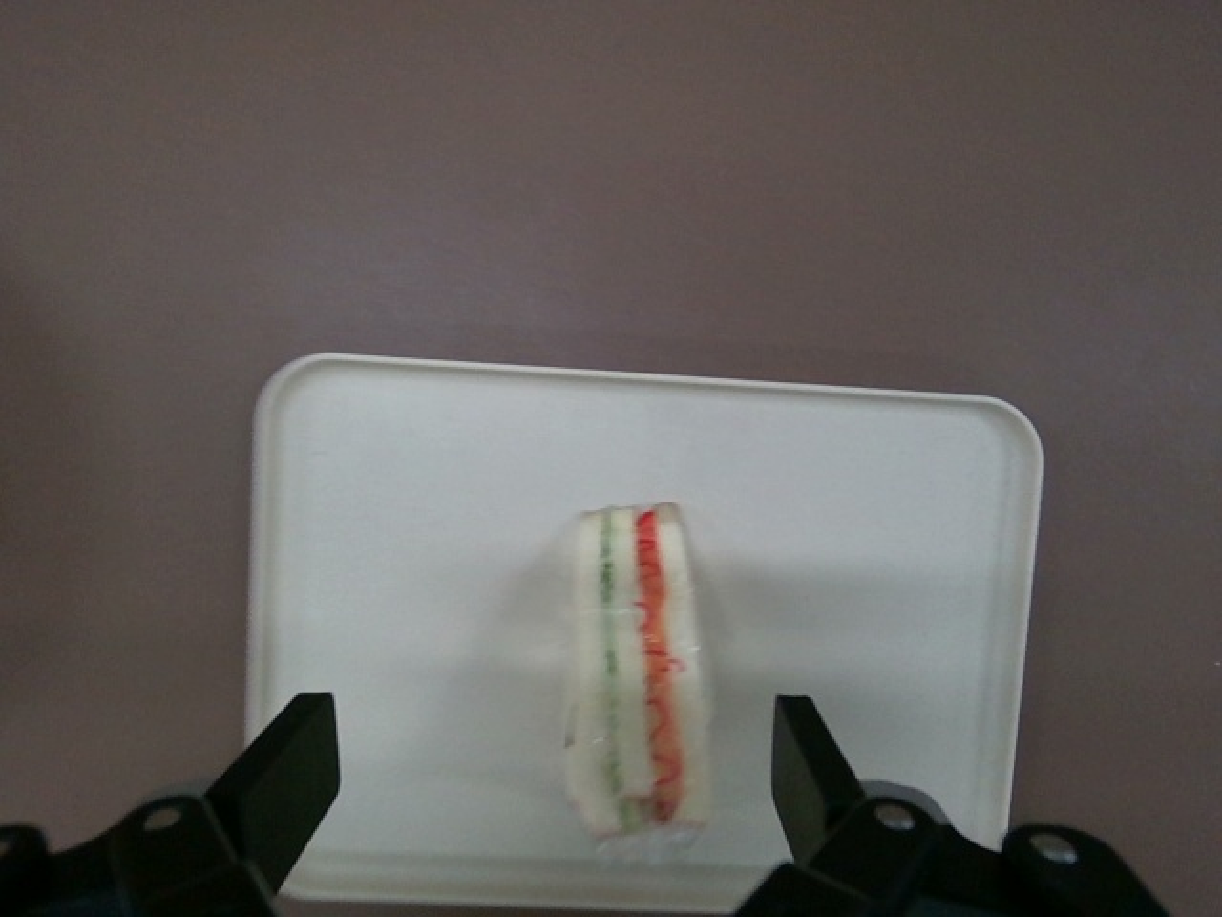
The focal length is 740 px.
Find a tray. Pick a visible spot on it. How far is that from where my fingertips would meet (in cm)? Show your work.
Where the fingertips would meet: pixel (561, 705), depth ≈ 16.3 cm
Tray: pixel (863, 520), depth ≈ 36.9 cm
Ahead = object depth - fingertip depth = 36.9 - 16.3 = 20.6 cm
Right of the fingertips ≈ 13.6 cm
Down from the fingertips ≈ -2.6 cm
Distance = √(ahead² + right² + down²) = √(20.6² + 13.6² + (-2.6)²) = 24.8 cm
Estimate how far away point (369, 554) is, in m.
0.361
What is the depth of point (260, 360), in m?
0.356
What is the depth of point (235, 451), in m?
0.358
